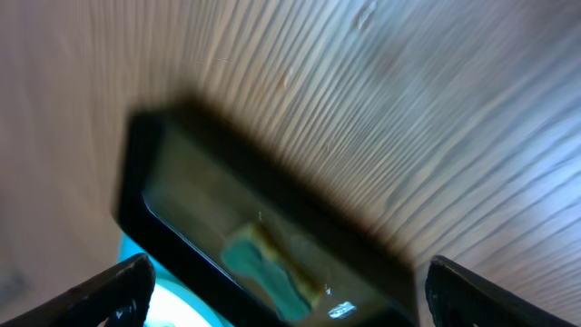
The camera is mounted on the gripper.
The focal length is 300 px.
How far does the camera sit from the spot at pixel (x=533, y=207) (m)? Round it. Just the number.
0.17
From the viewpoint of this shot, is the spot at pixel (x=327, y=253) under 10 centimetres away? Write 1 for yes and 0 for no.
0
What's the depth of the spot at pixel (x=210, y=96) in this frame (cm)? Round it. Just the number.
23
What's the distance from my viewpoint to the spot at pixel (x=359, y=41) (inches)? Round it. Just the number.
7
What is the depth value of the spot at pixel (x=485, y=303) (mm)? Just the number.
67
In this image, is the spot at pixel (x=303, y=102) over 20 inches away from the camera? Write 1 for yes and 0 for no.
0
